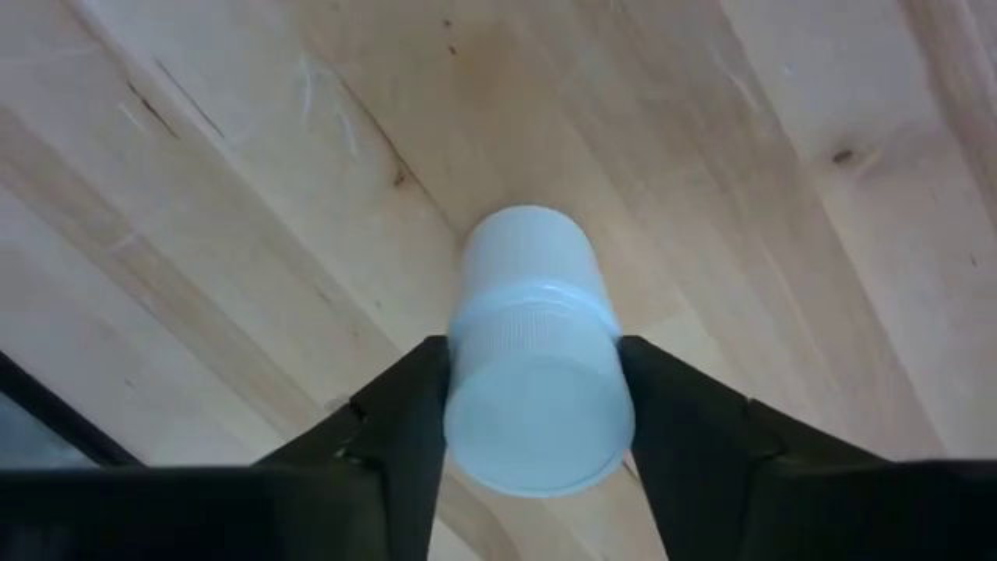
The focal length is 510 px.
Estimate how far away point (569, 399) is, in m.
0.088
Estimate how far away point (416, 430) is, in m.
0.074
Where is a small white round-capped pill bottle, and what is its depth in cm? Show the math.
Position in the image: (536, 390)
Opposite edges: (450, 352), (617, 352)
Apparent size = 617 - 450 = 167 px
True size ≈ 3.1 cm
Distance from the camera = focal length × true size / apparent size = 510 × 3.1 / 167 = 9.5 cm
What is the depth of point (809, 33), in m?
0.120
